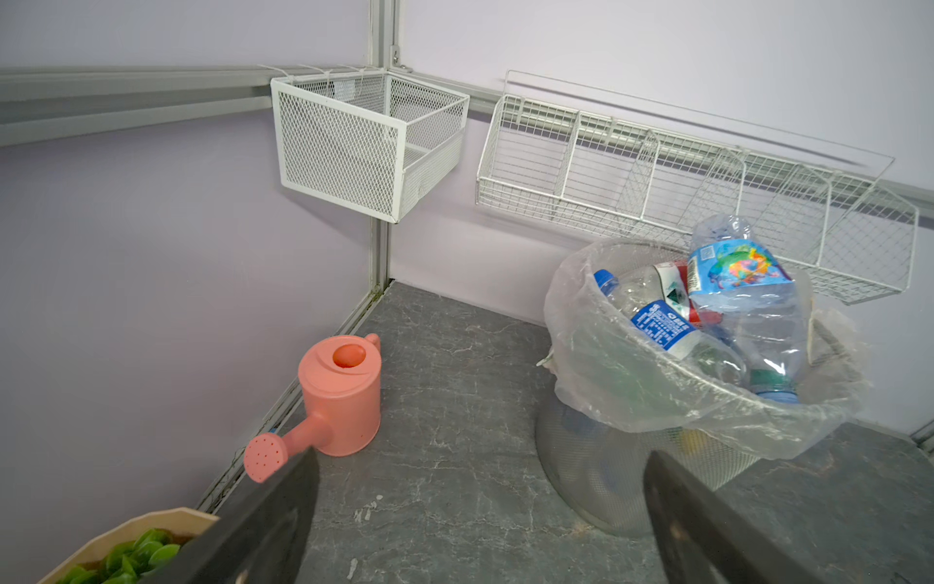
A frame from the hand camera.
Relative to my gripper, is the pink watering can on the left or the right?
Answer:
Left
how far forward must the claw go to be level with the pink watering can
Answer:
0.249 m
